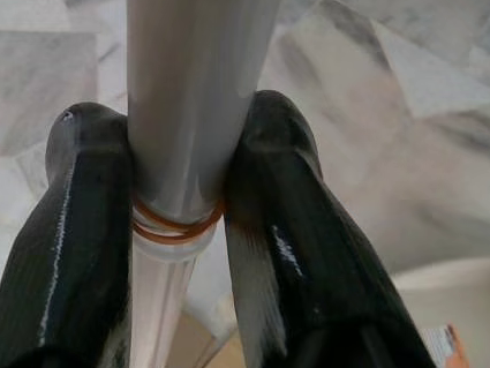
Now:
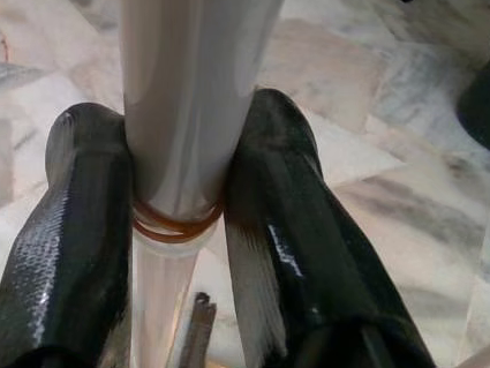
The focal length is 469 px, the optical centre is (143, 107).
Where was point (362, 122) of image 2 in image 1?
[465, 54]
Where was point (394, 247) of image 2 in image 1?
[485, 183]
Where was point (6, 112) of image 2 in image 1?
[91, 26]
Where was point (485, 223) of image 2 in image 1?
out of view
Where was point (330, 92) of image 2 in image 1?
[430, 20]
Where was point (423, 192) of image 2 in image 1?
out of view
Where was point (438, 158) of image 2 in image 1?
out of view
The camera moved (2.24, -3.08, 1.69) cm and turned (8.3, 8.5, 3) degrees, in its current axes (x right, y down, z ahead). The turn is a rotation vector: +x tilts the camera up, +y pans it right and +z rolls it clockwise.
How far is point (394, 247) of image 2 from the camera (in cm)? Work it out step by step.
Match in image 1: (485, 183)
Lens distortion: small
Corrected for the turn = (485, 183) rotated by (-8.3, -8.5, -3) degrees = (401, 229)
Parallax in y = 229 - 247 = -18 px
Pixels from centre = 229 - 107 = 122 px
Depth = (focal length * move down - pixels from centre * move ahead) / parallax = (469 * (-3.08) - 122 * 1.69) / (-18) = (-1444.52 - 206.18) / (-18) = -1650.7 / (-18) = 91.7 cm
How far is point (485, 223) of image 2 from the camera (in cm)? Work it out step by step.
Match in image 1: out of view, so can't triangulate
Estimated depth: about 98.9 cm
